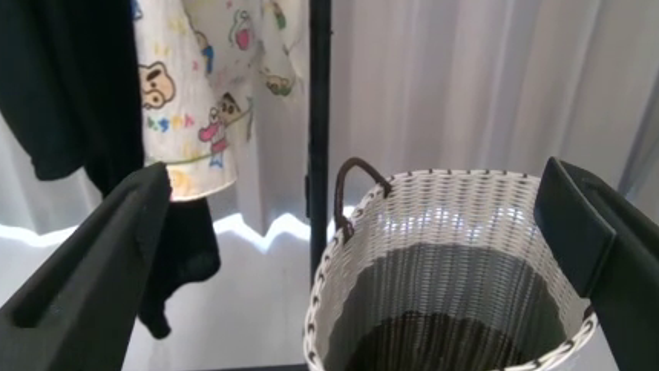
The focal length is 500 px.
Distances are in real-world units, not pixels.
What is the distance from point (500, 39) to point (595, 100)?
1.193 feet

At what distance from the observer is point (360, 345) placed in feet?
2.953

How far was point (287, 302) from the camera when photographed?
47.21 inches

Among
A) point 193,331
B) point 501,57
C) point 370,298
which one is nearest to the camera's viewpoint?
point 370,298

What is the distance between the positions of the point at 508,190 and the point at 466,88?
1.974 ft

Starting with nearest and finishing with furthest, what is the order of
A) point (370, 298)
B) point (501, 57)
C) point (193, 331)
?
point (370, 298) → point (193, 331) → point (501, 57)

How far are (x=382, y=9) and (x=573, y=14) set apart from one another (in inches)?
19.80

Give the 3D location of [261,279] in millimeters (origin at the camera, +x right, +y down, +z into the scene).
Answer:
(-173, 238, 1252)

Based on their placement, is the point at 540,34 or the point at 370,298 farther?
the point at 540,34

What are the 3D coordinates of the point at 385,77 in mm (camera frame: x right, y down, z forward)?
(151, -293, 1355)

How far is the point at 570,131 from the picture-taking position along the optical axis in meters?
1.510

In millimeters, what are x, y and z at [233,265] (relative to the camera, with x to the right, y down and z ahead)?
(-249, 209, 1283)

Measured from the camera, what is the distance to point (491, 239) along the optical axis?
0.923 meters

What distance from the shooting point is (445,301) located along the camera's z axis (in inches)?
39.31

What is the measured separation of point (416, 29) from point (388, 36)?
0.242 ft

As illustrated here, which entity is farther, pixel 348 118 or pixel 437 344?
pixel 348 118

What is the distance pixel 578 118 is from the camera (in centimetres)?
148.6

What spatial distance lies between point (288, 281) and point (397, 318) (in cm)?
36.6

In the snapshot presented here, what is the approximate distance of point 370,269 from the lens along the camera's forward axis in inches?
34.18

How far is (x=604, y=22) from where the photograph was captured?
130.3cm

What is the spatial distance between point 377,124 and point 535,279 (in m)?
0.685

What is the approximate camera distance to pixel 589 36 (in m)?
1.325

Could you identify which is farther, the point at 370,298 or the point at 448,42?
the point at 448,42
